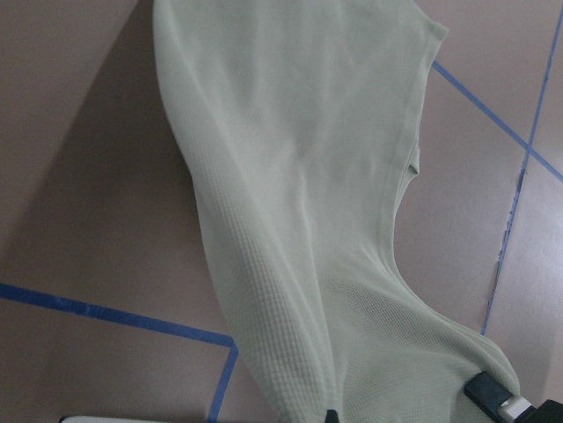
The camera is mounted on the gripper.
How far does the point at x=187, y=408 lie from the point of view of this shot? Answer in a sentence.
The point at x=187, y=408 lies at roughly 0.35 m from the camera.
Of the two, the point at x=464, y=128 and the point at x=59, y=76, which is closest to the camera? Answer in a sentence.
Of the point at x=464, y=128 and the point at x=59, y=76, the shallower in depth is the point at x=59, y=76.
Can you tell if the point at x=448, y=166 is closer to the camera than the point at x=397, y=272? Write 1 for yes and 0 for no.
0
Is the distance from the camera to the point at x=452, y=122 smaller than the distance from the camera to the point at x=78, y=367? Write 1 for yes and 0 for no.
0
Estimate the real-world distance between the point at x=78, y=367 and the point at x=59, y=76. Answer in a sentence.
Measured point to point, the point at x=78, y=367 and the point at x=59, y=76 are 0.22 m apart.
